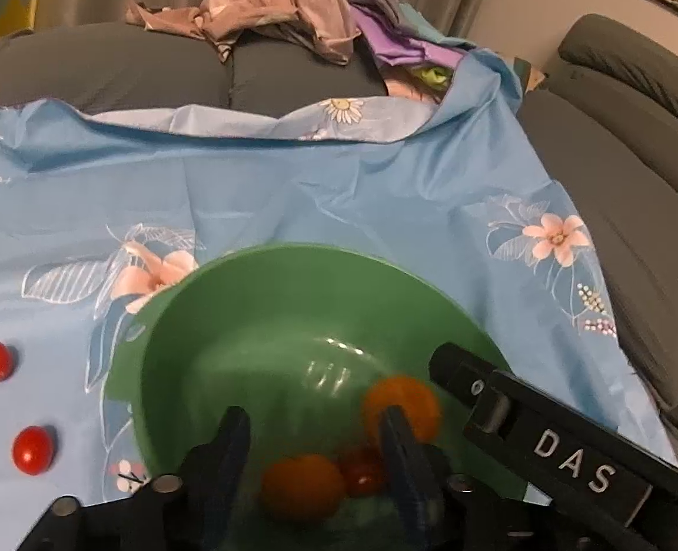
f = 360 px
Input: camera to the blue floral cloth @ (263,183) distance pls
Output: ~17.0 in
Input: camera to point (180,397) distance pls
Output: ~7.3 in
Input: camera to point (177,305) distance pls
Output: ~6.7 in
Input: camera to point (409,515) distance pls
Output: ~2.7 in
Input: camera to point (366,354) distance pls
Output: ~10.2 in
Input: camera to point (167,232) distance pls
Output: ~12.0 in
